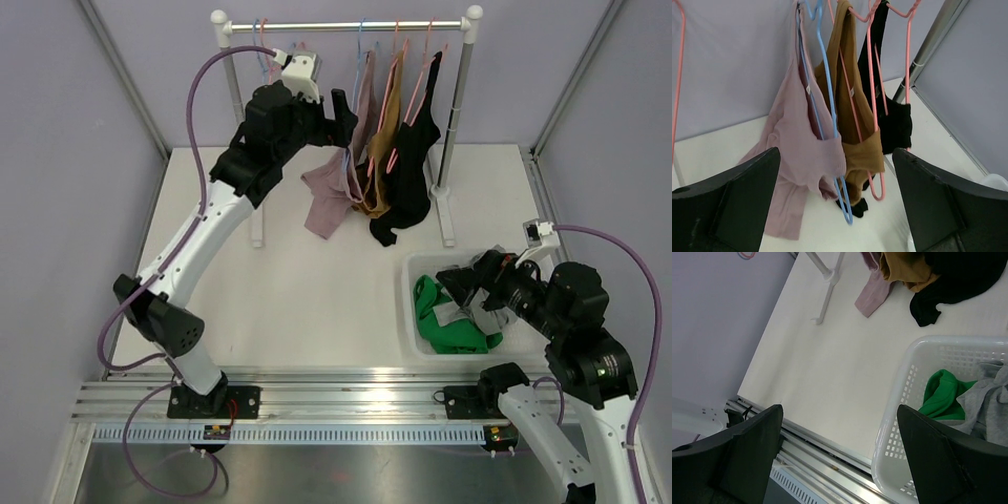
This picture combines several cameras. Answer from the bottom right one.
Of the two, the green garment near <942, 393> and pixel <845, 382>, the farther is pixel <845, 382>.
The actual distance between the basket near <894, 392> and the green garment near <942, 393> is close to 8.3 centimetres.
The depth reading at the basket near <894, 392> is 34.8 centimetres.
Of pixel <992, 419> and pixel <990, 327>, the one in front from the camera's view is pixel <992, 419>.
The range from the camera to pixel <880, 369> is 50.1 centimetres.
